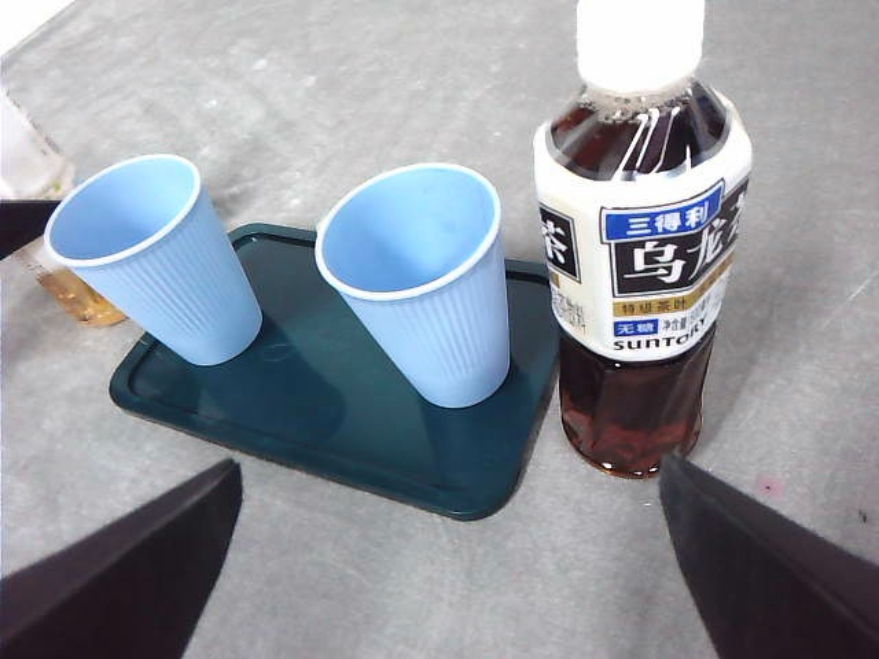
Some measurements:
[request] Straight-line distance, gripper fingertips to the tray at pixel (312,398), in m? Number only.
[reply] 0.246
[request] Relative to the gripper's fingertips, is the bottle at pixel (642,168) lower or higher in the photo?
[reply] higher
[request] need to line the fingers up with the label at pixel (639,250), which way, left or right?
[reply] right
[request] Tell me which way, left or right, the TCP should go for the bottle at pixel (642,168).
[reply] right
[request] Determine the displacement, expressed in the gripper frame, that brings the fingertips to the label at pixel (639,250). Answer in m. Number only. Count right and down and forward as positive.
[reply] (0.052, -0.029, 0.067)
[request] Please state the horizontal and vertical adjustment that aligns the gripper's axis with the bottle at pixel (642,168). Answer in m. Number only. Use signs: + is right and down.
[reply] (0.049, -0.052)
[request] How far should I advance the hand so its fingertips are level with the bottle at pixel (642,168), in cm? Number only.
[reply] 6.3
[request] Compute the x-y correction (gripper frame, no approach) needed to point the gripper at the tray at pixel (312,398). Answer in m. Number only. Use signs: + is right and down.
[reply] (-0.080, 0.095)
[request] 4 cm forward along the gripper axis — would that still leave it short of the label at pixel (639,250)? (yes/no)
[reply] yes
